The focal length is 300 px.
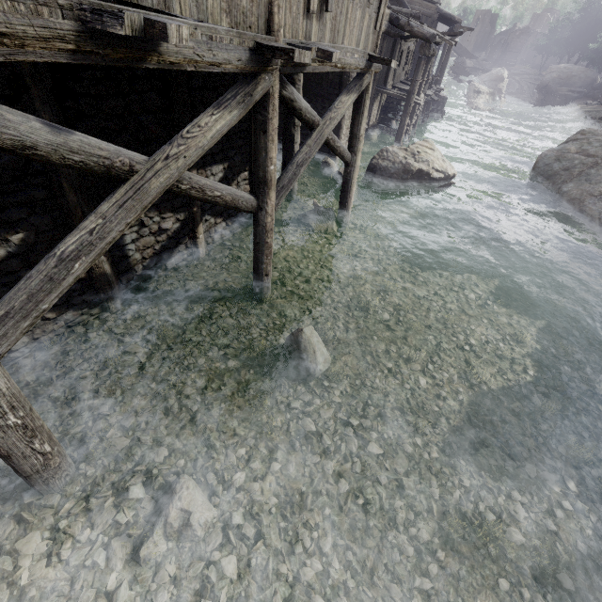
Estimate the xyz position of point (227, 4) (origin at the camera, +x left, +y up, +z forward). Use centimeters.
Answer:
(86, 344, 349)

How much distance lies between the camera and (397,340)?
693 centimetres

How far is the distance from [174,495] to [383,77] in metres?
21.1

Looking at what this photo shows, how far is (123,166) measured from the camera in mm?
3250

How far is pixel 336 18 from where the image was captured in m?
5.43

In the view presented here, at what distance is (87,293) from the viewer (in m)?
5.67

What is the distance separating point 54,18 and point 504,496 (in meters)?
7.64

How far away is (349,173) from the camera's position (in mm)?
9289

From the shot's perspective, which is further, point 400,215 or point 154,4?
point 400,215

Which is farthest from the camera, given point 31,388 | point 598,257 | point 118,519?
point 598,257

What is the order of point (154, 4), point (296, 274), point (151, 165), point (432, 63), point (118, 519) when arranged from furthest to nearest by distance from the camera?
1. point (432, 63)
2. point (296, 274)
3. point (118, 519)
4. point (151, 165)
5. point (154, 4)

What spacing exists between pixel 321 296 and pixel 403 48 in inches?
809

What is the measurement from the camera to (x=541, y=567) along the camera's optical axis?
4.12 m

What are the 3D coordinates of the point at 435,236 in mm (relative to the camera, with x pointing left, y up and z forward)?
(-4898, 2355, 11000)

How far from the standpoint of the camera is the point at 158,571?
140 inches

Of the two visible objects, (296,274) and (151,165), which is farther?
(296,274)

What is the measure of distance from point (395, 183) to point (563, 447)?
1040cm

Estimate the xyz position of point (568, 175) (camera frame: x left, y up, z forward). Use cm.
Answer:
(-1259, 591, 1416)

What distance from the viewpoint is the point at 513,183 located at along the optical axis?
16.7 meters

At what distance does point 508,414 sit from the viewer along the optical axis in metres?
5.88

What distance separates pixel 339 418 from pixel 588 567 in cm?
388

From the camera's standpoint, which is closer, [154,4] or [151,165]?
[154,4]

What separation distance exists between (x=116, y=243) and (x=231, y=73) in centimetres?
446
